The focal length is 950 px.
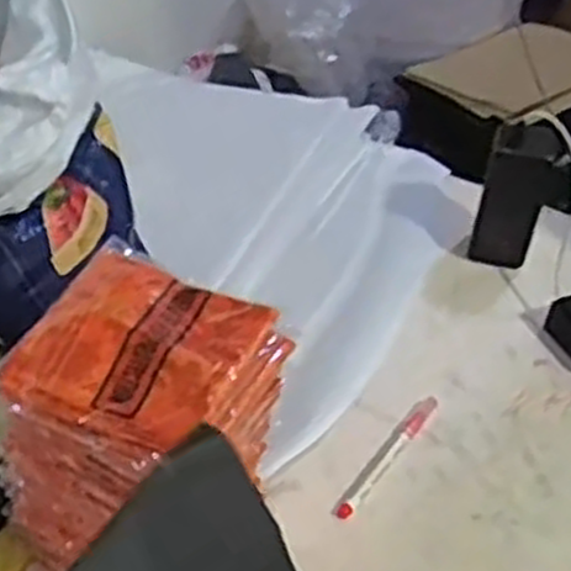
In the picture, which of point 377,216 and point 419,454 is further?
point 377,216

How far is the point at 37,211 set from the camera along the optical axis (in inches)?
28.70

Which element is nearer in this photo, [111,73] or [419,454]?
[419,454]

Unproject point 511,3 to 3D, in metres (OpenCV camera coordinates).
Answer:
(0.374, -0.472, 1.663)

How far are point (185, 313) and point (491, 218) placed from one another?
0.440 m

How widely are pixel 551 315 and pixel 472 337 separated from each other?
0.071 m

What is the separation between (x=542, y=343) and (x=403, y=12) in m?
1.073

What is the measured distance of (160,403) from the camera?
1.732 feet

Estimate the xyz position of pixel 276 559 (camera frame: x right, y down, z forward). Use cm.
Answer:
(-0.3, 9.6, 33.0)

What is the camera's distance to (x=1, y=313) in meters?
0.754

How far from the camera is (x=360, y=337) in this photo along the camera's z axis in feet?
2.856

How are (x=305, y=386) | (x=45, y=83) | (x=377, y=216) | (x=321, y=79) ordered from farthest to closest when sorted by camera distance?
(x=321, y=79)
(x=377, y=216)
(x=305, y=386)
(x=45, y=83)

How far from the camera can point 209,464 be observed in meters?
0.310

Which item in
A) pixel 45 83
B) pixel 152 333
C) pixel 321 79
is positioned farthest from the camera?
pixel 321 79

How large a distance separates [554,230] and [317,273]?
0.237 metres

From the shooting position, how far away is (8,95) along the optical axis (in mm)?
655

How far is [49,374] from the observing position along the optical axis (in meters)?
0.535

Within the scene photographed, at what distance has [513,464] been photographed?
779 mm

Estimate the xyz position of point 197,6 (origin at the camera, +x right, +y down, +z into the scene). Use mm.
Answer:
(-142, -445, 1530)

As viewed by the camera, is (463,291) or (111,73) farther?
(111,73)

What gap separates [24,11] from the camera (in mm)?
706

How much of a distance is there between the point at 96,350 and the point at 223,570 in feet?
0.861

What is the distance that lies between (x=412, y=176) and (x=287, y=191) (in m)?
0.135
